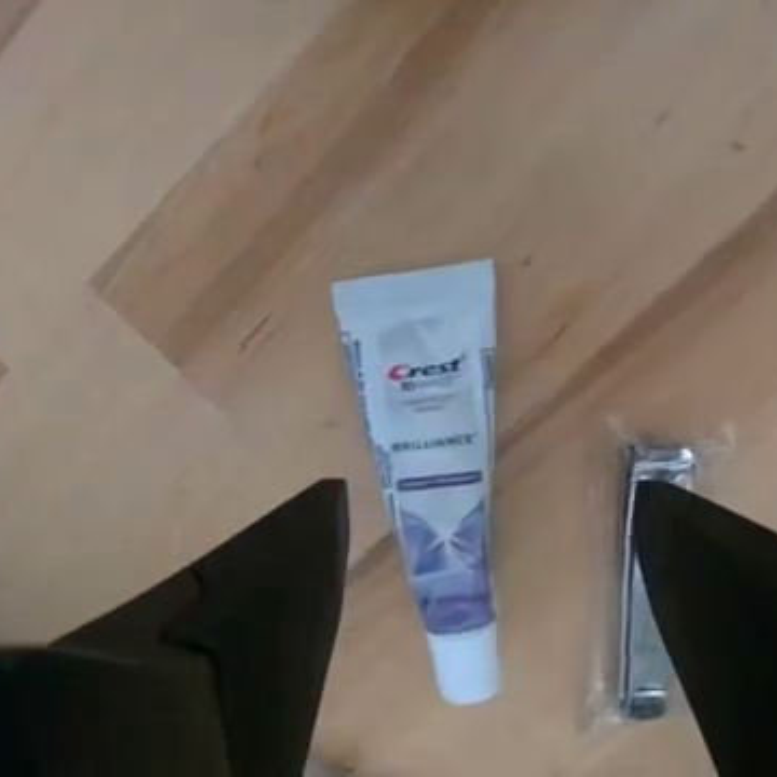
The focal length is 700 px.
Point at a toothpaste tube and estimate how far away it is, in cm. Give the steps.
Location: (439, 501)
Opposite edges: (413, 271), (429, 655)
Span in pixels = sqrt((429 - 413)**2 + (655 - 271)**2) = 384 px
Actual span ~ 8.5 cm
Depth = focal length * actual span / span in pixels = 700 * 8.5 / 384 = 15.5 cm
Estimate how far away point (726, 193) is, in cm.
15.2
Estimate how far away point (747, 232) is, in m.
0.15
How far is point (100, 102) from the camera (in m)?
0.15
